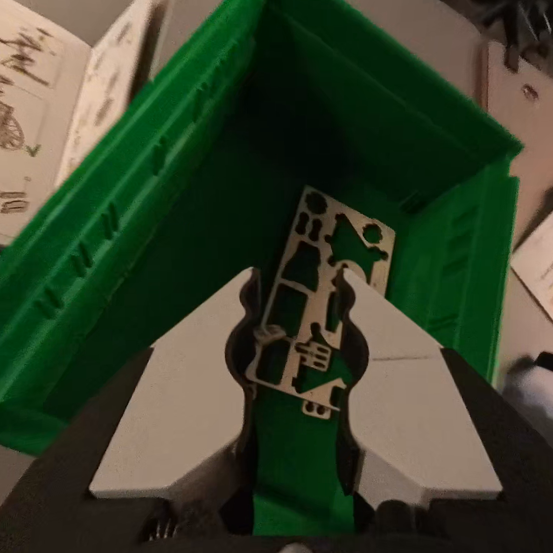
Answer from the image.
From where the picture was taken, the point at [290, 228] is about 29.4 centimetres away.
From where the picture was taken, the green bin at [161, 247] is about 25.6 centimetres away.
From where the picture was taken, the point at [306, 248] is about 29.3 centimetres away.
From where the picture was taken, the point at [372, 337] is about 9.6 centimetres away.
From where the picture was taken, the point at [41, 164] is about 24.6 centimetres away.
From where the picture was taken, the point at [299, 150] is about 32.7 centimetres away.
